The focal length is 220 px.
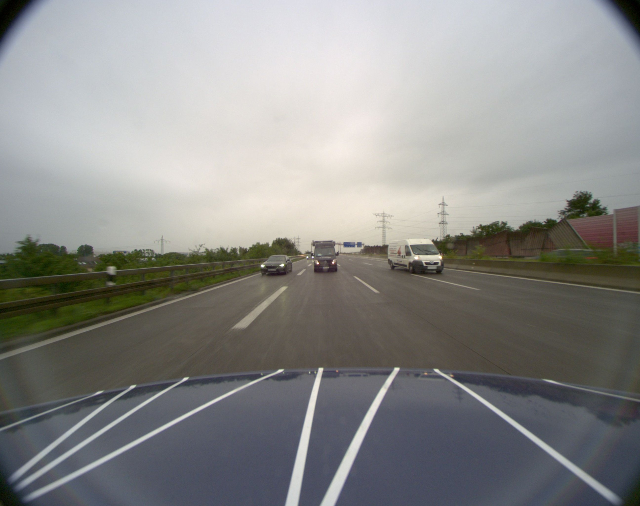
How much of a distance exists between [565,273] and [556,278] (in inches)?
15.5

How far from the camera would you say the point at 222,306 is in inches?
295

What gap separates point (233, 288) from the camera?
11.3 meters

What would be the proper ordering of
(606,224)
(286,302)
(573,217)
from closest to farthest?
1. (286,302)
2. (606,224)
3. (573,217)

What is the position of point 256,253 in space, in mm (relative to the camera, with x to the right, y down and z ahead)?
(-12101, -388, 42207)

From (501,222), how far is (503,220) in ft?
3.73

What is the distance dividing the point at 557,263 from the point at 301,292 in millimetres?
11900

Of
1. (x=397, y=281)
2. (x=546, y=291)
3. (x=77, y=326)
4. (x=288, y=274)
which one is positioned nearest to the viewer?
(x=77, y=326)

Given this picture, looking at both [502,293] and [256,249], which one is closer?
[502,293]

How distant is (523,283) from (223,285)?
48.8 ft

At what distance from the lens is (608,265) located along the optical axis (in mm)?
9843

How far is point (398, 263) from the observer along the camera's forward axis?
17532mm

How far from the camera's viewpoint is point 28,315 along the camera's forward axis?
4.68 metres

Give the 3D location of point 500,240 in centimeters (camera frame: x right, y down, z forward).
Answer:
(3244, -280, 4061)

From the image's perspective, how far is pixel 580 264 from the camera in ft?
31.2

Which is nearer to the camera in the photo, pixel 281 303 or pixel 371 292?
pixel 281 303

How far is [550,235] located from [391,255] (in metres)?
29.2

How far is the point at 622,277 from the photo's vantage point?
26.1 feet

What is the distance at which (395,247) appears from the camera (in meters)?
18.6

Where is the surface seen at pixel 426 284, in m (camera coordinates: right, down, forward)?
(5.04, 1.40, 10.75)

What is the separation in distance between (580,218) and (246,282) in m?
46.5

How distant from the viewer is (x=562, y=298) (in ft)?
23.7
